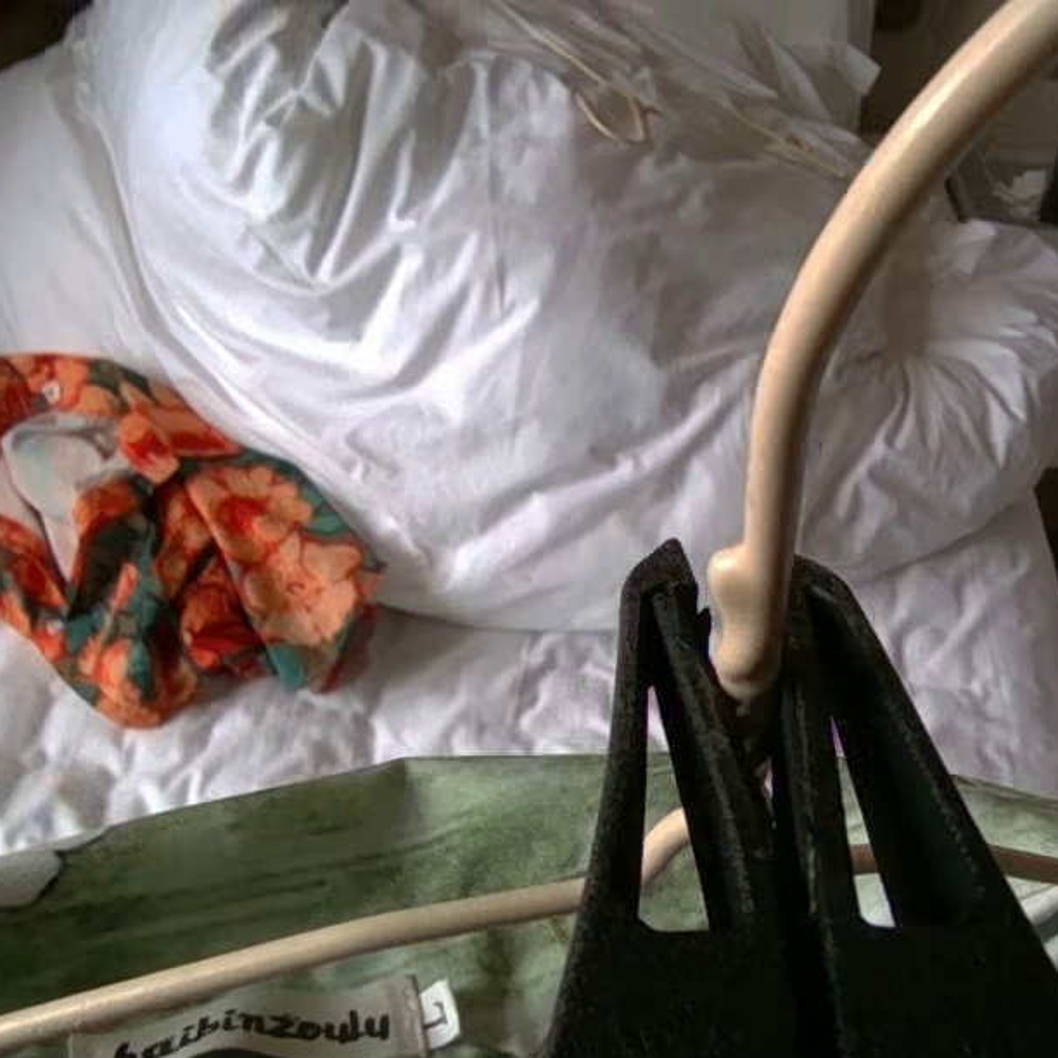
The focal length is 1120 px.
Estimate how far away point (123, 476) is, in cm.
85.8
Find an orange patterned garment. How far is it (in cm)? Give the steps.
Location: (211, 593)
Edges: (59, 672), (214, 431)
Span in pixels = sqrt((214 - 59)**2 + (672 - 431)**2) = 287 px
Real span ~ 22.7 cm
Distance from the camera = focal length * real span / span in pixels = 1120 * 22.7 / 287 = 88.6 cm
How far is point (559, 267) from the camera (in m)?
0.827
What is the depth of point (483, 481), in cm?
86.8
